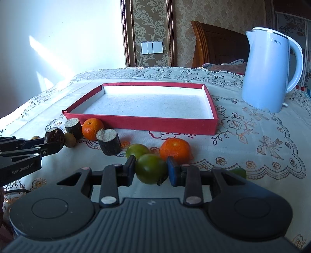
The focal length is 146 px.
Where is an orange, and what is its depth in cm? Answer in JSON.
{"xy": [175, 148], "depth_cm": 18.6}
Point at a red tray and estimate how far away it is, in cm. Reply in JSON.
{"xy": [140, 124], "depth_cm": 26.1}
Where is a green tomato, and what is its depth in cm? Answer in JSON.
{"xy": [151, 171], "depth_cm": 12.2}
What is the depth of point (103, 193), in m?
0.061
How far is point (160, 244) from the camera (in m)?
0.034
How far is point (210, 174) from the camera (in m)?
0.084
